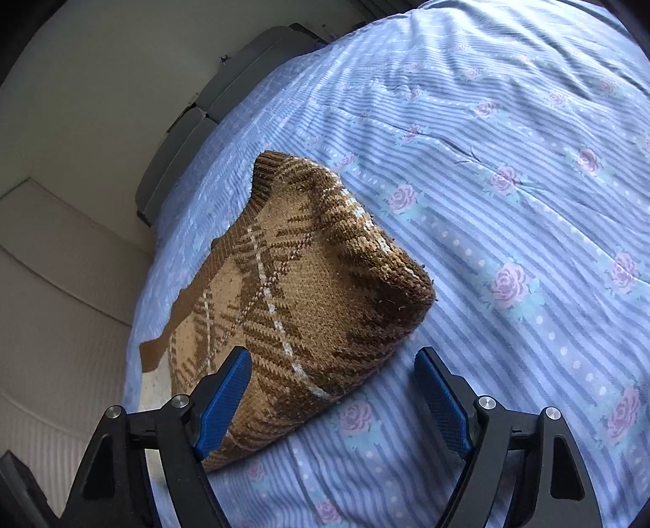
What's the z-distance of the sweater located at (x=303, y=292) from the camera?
It's 130mm away.

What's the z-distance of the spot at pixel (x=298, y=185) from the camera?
It's 176mm away.

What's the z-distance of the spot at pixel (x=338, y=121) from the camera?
It's 269mm away.

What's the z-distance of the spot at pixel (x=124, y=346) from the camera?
It's 1245mm away.

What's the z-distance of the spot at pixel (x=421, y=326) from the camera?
It's 118mm away.

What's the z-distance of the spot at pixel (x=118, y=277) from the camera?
It's 1581mm away.

